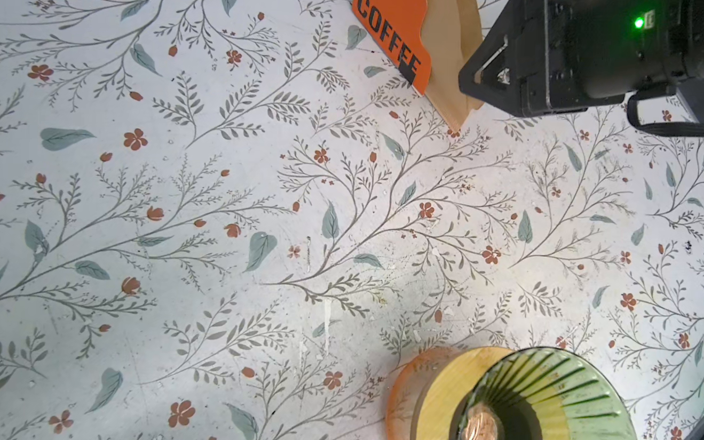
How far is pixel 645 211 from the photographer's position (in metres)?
0.37

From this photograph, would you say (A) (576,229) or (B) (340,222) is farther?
(A) (576,229)

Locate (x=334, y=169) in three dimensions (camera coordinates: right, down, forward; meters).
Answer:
(-0.013, -0.041, 0.339)

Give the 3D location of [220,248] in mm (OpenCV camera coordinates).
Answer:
(-100, 23, 305)

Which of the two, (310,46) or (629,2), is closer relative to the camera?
(629,2)

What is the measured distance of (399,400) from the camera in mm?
262

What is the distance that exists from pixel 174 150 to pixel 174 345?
0.477 feet

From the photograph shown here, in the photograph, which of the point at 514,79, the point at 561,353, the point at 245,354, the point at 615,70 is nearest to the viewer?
the point at 561,353

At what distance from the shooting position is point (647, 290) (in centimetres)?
33.8

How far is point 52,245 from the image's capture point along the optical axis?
0.963ft

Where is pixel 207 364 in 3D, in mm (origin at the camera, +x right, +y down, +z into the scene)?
(-103, 100, 277)

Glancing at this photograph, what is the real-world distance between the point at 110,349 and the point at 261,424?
0.11 meters

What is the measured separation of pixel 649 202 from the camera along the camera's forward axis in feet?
1.23

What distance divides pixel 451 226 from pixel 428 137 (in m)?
0.09

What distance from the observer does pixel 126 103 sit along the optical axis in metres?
0.33

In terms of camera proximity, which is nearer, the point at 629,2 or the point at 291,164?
the point at 629,2

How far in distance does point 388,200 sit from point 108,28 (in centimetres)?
26.6

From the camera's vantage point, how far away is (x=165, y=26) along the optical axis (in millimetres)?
362

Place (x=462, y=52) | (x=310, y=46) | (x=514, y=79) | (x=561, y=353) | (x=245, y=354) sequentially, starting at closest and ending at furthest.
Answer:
(x=561, y=353)
(x=514, y=79)
(x=245, y=354)
(x=462, y=52)
(x=310, y=46)

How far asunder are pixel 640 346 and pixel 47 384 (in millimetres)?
496

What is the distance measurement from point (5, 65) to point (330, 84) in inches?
9.48

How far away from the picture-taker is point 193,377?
273 mm

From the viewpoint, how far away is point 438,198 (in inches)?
13.49
